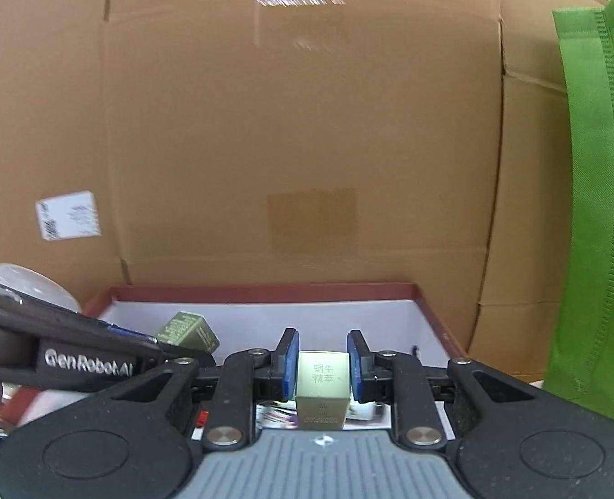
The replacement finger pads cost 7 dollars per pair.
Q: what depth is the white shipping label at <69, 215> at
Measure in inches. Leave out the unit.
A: 10.4
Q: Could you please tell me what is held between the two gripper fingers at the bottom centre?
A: A pale green block
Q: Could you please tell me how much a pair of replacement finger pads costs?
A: A pair of replacement finger pads costs 7 dollars.
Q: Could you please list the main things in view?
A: There is a black gripper with blue finger pads, two green blocks, a white tray with a reddish-brown rim, brown cardboard with a white label, and a bright green strip of material on the right.
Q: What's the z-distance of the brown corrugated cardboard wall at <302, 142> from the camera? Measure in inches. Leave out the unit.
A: 9.8
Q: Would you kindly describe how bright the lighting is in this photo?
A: Fairly bright and even
